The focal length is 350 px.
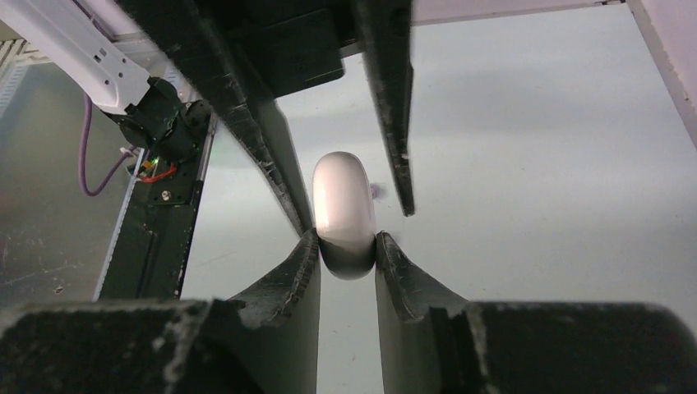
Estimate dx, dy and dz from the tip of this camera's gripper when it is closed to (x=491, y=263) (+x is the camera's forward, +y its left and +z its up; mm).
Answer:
(296, -177, -66)

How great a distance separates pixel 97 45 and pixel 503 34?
1.958 ft

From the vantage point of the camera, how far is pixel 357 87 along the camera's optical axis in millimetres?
597

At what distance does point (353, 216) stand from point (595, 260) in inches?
16.81

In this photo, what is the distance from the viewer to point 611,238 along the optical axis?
43.8 cm

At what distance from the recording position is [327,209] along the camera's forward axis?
13.3 centimetres

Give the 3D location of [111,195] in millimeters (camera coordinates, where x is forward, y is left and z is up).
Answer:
(578, 396, 5)

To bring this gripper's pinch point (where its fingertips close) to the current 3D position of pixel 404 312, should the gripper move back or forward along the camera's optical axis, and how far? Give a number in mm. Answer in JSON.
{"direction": "back", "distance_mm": 78}

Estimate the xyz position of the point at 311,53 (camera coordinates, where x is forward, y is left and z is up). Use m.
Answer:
(0.163, 0.018, 0.067)

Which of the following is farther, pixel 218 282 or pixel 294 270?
pixel 218 282

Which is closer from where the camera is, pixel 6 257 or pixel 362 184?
pixel 362 184

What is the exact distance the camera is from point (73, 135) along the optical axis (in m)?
0.652

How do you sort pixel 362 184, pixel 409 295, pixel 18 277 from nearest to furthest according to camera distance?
pixel 409 295
pixel 362 184
pixel 18 277

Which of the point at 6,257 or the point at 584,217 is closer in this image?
the point at 584,217

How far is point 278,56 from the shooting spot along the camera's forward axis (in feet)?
0.520

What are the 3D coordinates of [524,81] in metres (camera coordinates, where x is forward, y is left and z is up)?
(0.557, -0.275, 0.185)

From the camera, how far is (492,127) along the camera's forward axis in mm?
529

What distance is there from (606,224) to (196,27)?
1.670ft

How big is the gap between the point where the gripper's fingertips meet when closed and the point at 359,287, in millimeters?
322

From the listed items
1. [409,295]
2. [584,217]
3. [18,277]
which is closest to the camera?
[409,295]

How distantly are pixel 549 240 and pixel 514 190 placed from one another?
8.0cm

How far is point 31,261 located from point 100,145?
0.706 feet

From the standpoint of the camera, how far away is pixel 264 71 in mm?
163

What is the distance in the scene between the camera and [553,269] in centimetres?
43.2

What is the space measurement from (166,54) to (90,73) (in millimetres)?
378

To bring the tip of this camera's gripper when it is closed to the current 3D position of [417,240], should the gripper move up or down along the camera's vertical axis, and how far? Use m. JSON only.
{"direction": "down", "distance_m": 0.039}

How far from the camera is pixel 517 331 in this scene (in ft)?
0.108
